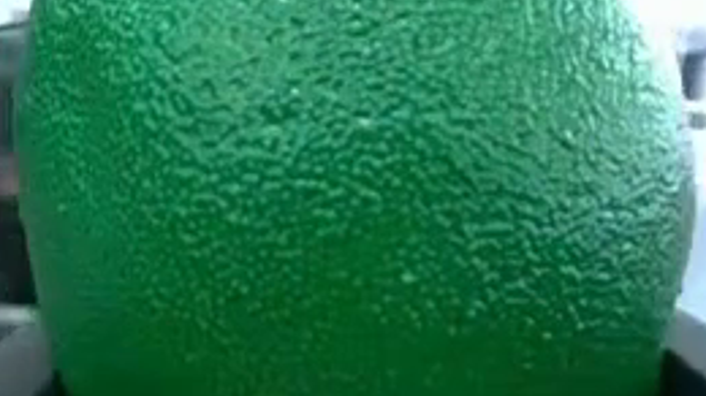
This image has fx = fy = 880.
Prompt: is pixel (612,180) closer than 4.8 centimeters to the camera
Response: No.

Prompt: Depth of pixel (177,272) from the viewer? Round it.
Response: 8 centimeters.

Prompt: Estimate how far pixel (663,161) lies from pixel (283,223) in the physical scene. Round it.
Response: 4 centimeters.

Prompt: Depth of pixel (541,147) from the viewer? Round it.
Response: 8 centimeters.

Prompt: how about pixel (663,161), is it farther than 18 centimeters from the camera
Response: No.

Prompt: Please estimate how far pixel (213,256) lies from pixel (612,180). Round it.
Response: 3 centimeters.

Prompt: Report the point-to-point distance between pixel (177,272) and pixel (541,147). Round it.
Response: 3 centimeters.

